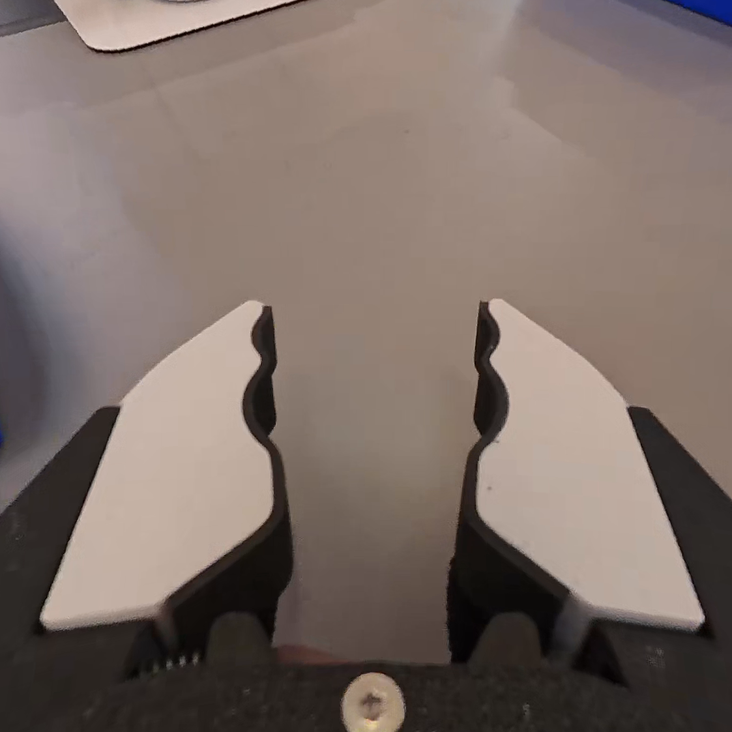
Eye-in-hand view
<question>need distance point x=589, y=380 to point x=535, y=285
I need it in millimetres. Digits only.</question>
<answer>150</answer>
<question>Compute the depth of point x=589, y=380 in camera coordinates. I need it in millimetres. Digits only.</question>
<answer>96</answer>
<question>From where this photo was taken, how far away is point x=594, y=556 in millimetres? Digits only.</question>
<answer>67</answer>
<question>Say the depth of point x=514, y=15. I need it in millimetres. Digits only.</question>
<answer>401</answer>
<question>At what distance from the camera does point x=64, y=22 appear in millimetres? Digits only.</question>
<answer>437</answer>
<question>Please report the distance between the lens and point x=109, y=428. I need it in millimetres. Digits only.</question>
<answer>88</answer>
<question>need distance point x=64, y=22 to point x=109, y=428
I need it in millimetres. Digits only.</question>
<answer>505</answer>
<question>nearer the camera? point x=207, y=160 or point x=535, y=285</question>
<answer>point x=535, y=285</answer>
